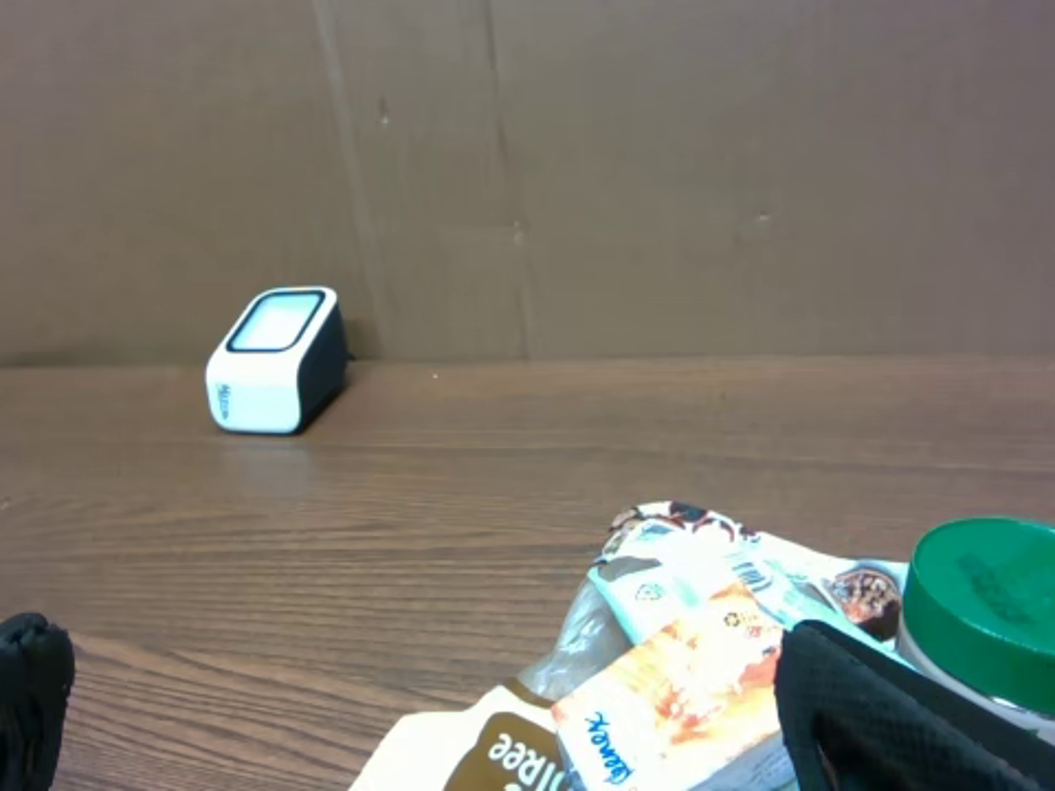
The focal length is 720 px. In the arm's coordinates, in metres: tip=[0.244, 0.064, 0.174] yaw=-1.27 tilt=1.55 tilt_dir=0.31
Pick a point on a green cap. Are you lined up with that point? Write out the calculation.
Green cap: at (1023, 596)
Spot straight below the gripper: below the image
Offset right in the image ≈ 0.166 m
Offset up in the image ≈ 0.100 m
Image right, in the arm's axes = (cos(yaw), sin(yaw)) = (cos(-1.27), sin(-1.27)) = (0.296, -0.955)
Image up, in the arm's axes = (-sin(yaw), cos(yaw)) = (0.955, 0.296)
Move = offset right * image right + offset up * image up = 0.166 * (0.296, -0.955) + 0.100 * (0.955, 0.296) = (0.145, -0.129) m
Goal = tip + move = (0.244, 0.064) + (0.145, -0.129) = (0.389, -0.065) m
Length of the move = sqrt(0.145^2 + (-0.129)^2) = 0.194 m
Lined up (within 0.02 m)? 0.194 >= 0.02, so no
